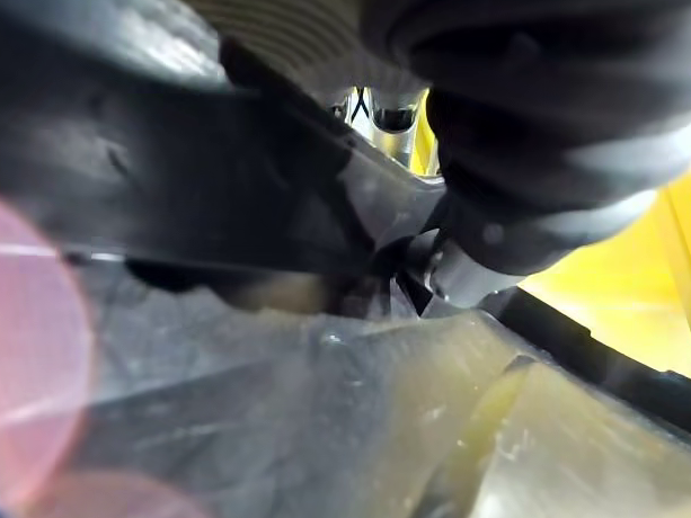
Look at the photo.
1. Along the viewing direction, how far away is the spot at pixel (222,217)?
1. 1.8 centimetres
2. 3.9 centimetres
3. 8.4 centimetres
3. 8.4 centimetres
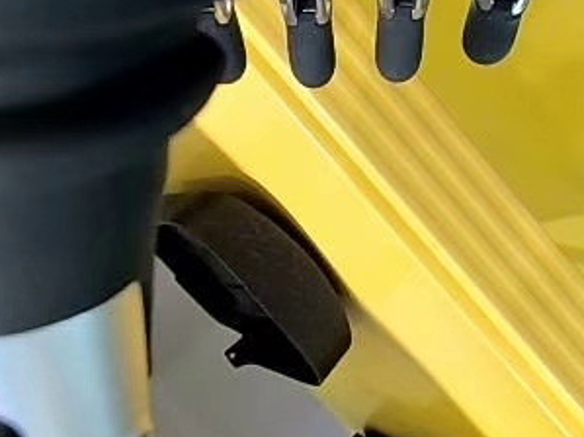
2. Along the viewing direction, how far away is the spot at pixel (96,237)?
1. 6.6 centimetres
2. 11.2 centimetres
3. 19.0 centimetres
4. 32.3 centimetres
1. 6.6 centimetres
